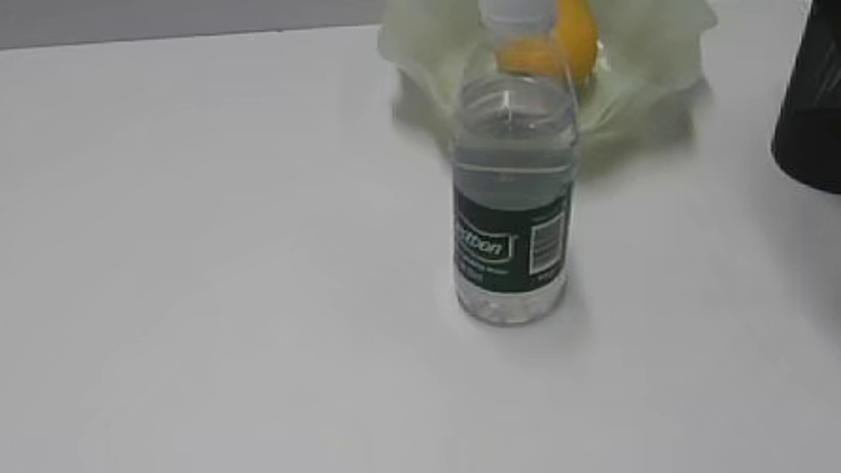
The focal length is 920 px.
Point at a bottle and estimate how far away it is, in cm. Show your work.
Location: (515, 110)
Edge pixels: (453, 141), (577, 141)
Span in pixels = 577 - 453 = 124 px
Physical span ~ 5.5 cm
Distance from the camera = focal length * physical span / span in pixels = 920 * 5.5 / 124 = 40.8 cm
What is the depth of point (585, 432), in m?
0.434
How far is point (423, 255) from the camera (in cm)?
51.9
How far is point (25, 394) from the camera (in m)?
0.457
